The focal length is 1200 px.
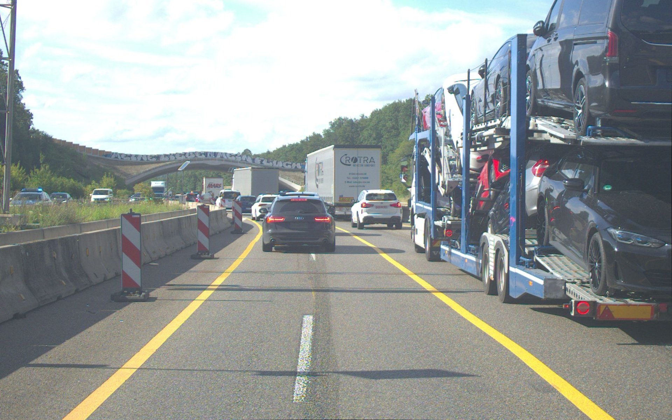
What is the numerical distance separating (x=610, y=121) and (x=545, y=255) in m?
2.83

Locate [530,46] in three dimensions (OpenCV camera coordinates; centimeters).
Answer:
(243, -195, 1478)

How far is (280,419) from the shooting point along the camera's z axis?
8.01 meters

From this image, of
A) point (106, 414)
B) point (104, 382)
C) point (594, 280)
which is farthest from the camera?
point (594, 280)

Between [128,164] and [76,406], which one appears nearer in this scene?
[76,406]

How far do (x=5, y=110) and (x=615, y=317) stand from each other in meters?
14.9

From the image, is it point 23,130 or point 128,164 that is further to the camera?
point 23,130

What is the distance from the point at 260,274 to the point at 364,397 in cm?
1317

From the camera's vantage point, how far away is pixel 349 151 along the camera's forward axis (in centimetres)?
6281

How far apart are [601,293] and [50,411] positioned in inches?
241

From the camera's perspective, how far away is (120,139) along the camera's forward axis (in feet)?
54.5

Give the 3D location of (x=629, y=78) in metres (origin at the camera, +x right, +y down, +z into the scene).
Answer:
(2.93, -1.25, 11.88)

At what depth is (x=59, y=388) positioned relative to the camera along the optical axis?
9211 millimetres

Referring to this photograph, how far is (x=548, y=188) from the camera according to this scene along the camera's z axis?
16393 millimetres

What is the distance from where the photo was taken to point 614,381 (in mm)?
9778

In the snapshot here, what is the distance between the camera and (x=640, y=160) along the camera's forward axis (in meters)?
13.3

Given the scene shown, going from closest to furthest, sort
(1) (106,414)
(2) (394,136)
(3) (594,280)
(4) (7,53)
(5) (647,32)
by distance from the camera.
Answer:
(1) (106,414) → (5) (647,32) → (3) (594,280) → (4) (7,53) → (2) (394,136)

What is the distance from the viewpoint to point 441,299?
1702cm

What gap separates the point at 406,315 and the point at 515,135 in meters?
3.36

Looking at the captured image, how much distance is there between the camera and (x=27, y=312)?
14070 mm

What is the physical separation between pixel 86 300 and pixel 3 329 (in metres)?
3.50

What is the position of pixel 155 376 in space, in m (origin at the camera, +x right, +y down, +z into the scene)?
(-1.47, 1.40, 9.88)

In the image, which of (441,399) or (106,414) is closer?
(106,414)
